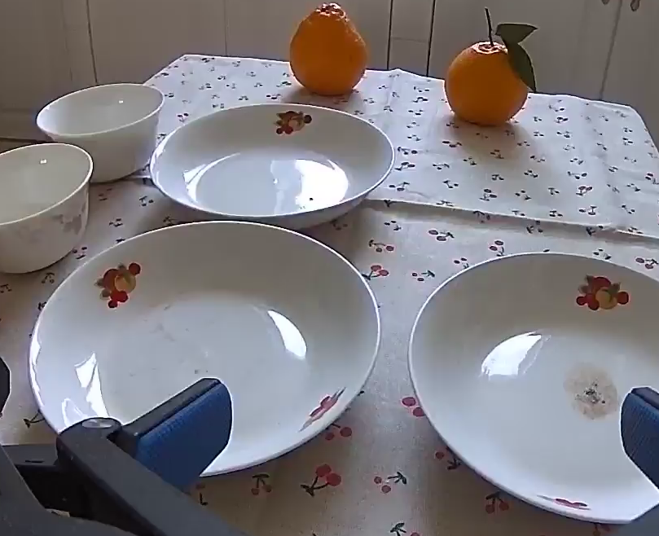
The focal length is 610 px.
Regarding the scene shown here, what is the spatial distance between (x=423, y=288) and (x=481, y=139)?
234 mm

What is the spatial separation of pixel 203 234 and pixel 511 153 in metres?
0.301

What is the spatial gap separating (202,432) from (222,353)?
0.683ft

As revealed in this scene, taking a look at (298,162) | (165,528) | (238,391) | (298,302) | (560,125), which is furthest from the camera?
(560,125)

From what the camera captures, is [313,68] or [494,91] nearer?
[494,91]

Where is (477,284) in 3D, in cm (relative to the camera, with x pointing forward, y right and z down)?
(33.1, 8.2, 0.9)

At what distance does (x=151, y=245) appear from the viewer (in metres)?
0.361

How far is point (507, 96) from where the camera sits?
21.35 inches

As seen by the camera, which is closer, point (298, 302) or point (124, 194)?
point (298, 302)

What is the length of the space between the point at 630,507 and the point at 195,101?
1.777 feet

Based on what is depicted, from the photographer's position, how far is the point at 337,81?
0.605 meters

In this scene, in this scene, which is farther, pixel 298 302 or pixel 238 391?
pixel 298 302

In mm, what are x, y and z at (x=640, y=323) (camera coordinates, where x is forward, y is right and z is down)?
(322, 181, 34)

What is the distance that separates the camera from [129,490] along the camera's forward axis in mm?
72

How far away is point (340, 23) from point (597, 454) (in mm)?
475

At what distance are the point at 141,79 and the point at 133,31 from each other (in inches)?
4.86

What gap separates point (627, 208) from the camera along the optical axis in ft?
1.499

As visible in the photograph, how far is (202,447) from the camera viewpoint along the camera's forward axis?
0.115m

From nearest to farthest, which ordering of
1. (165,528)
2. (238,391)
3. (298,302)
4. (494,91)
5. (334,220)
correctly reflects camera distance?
1. (165,528)
2. (238,391)
3. (298,302)
4. (334,220)
5. (494,91)

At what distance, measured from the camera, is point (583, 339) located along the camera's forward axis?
326 mm

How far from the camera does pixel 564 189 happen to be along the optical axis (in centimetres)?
47.8

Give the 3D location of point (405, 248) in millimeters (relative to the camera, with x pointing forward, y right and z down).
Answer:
(407, 51, -13)

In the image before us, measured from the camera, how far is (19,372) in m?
0.313
